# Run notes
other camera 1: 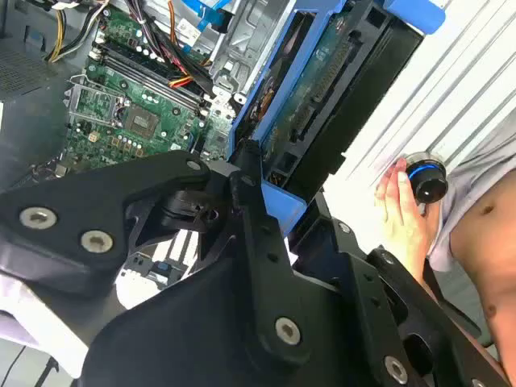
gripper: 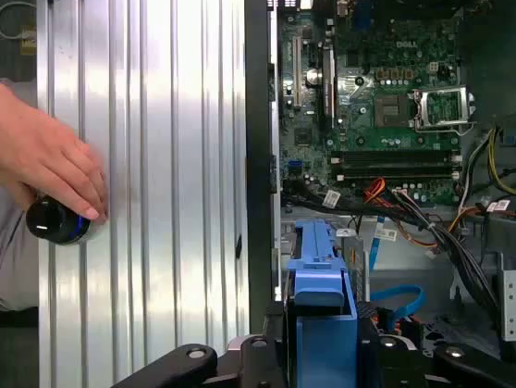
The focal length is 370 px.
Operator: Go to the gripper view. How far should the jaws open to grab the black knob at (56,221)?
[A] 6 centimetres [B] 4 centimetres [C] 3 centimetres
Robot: B
